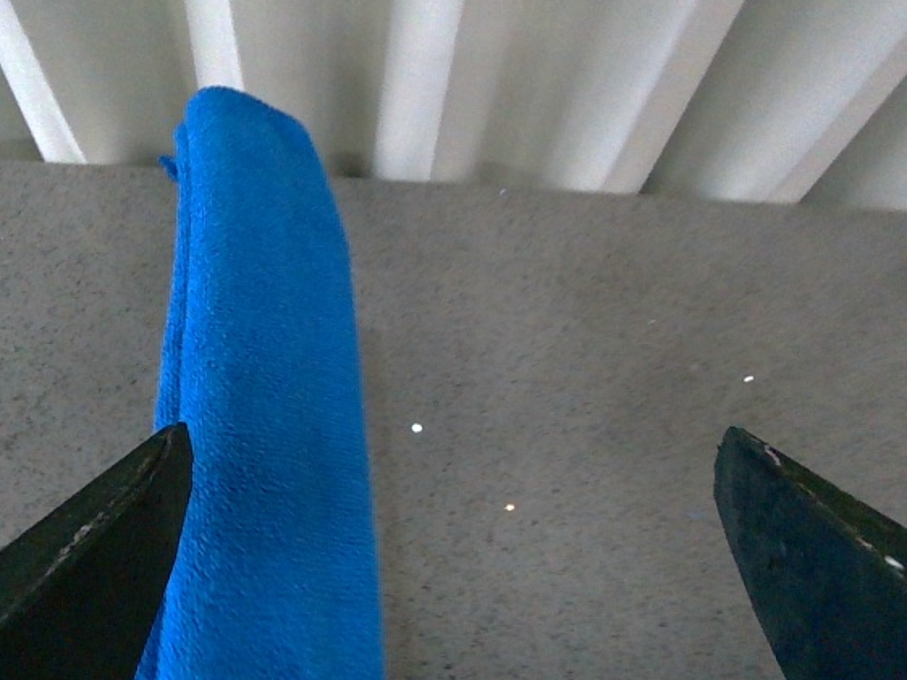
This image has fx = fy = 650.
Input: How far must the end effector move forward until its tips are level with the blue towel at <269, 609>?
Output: Approx. 5.3 centimeters.
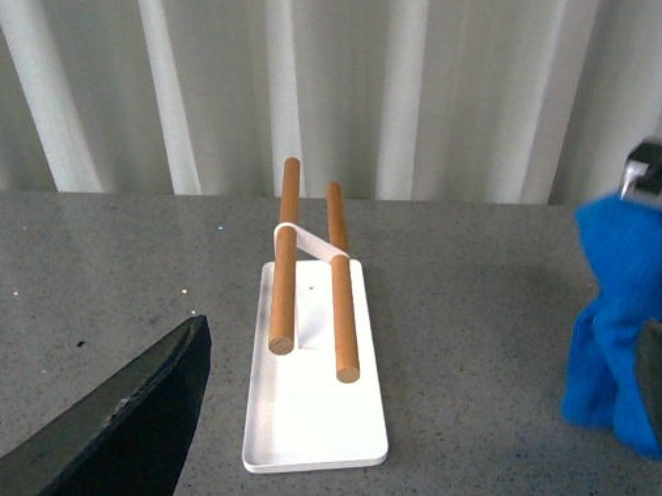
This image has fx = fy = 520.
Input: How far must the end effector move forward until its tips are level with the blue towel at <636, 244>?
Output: Approx. 17.6 centimeters.
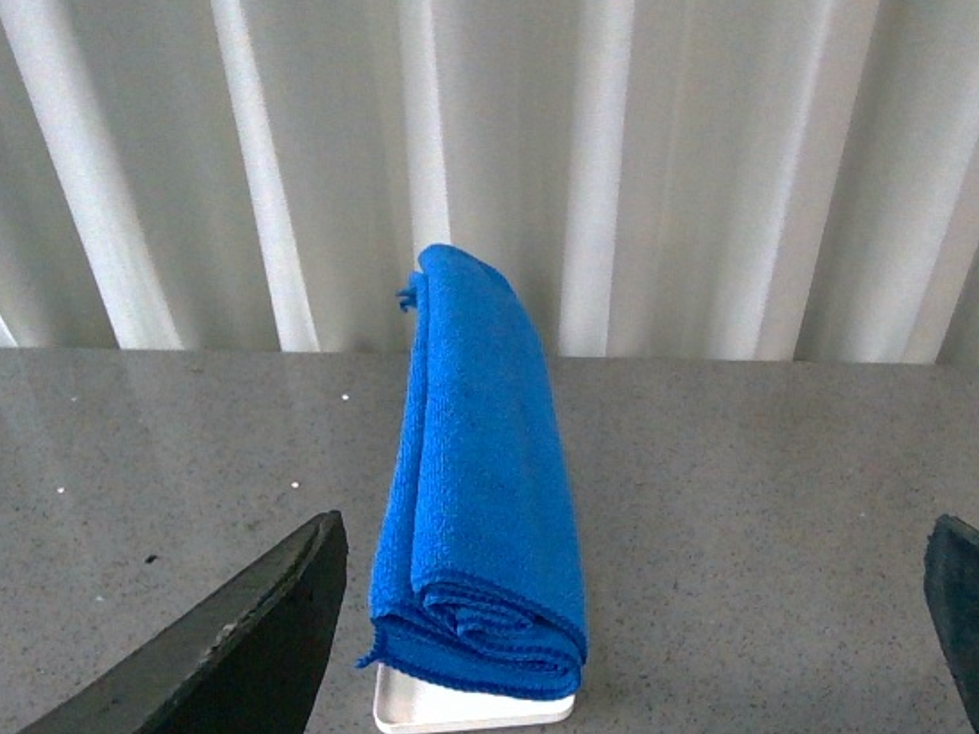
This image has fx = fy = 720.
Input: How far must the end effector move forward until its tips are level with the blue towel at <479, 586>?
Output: Approx. 10.9 centimeters.
